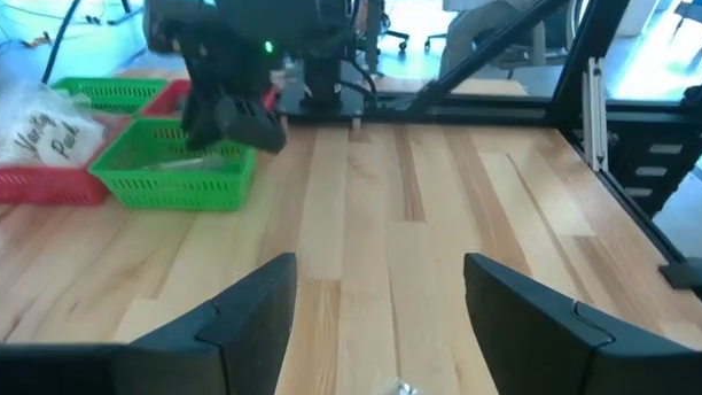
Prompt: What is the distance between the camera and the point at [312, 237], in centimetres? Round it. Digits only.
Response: 38

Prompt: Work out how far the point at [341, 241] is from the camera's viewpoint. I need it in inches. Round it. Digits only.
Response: 15

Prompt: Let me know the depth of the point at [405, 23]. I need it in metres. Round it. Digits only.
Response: 3.51

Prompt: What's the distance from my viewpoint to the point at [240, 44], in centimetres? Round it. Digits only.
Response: 30

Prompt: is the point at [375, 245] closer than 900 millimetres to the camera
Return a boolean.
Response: True

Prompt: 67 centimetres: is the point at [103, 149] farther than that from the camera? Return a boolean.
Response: False

